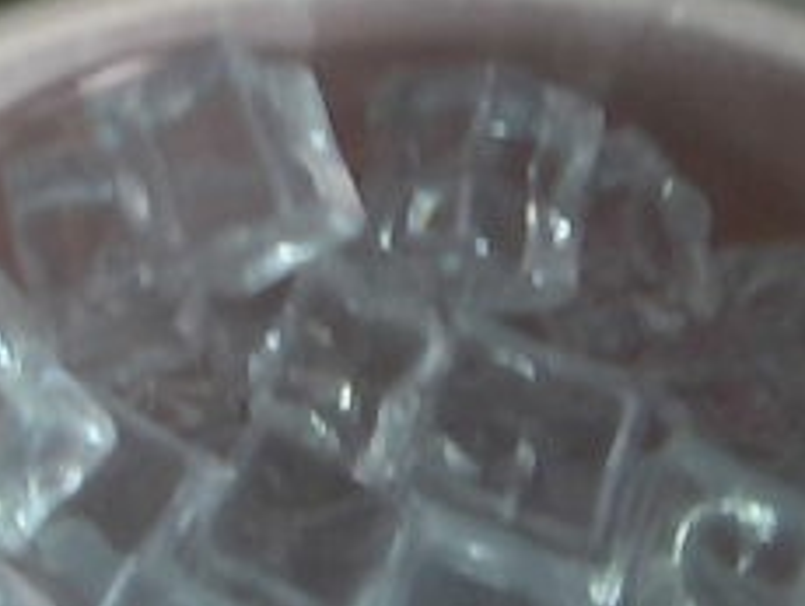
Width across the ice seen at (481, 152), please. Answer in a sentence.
Edge to edge, the ice seen at (481, 152) spans 0.025 metres.
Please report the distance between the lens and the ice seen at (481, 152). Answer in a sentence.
The z-distance from the camera to the ice seen at (481, 152) is 0.185 metres.
